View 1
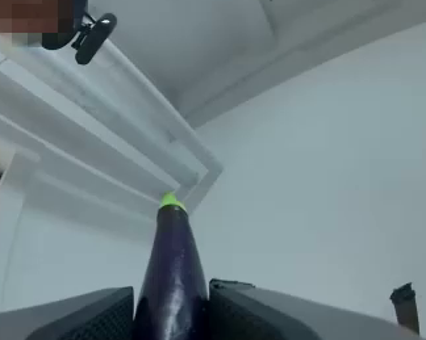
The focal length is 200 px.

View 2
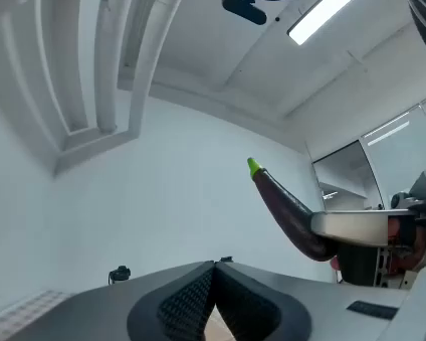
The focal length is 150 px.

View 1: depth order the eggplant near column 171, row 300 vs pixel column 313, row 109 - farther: Pixel column 313, row 109
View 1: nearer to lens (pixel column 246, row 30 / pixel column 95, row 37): Pixel column 95, row 37
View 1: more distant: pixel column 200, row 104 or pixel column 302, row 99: Pixel column 200, row 104
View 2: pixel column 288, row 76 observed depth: 8 feet
